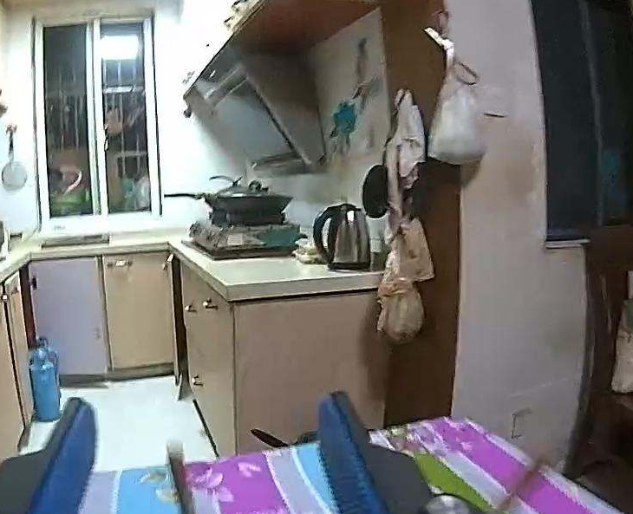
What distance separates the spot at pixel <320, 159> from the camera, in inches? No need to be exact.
85 inches.

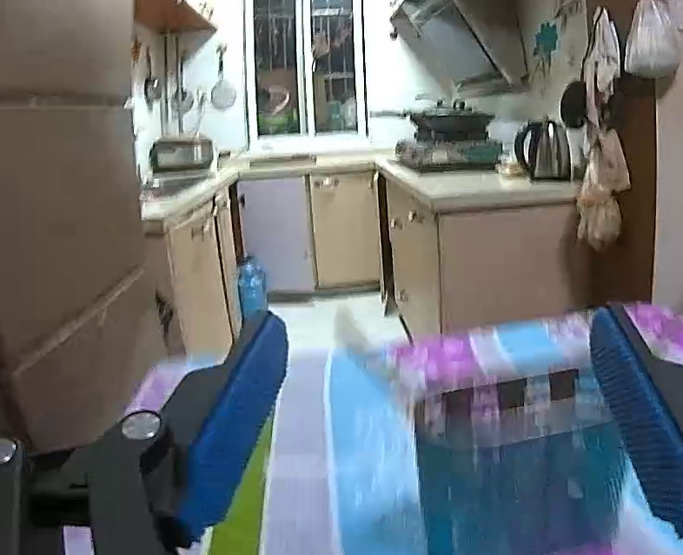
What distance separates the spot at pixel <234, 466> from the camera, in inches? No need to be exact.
4 inches.

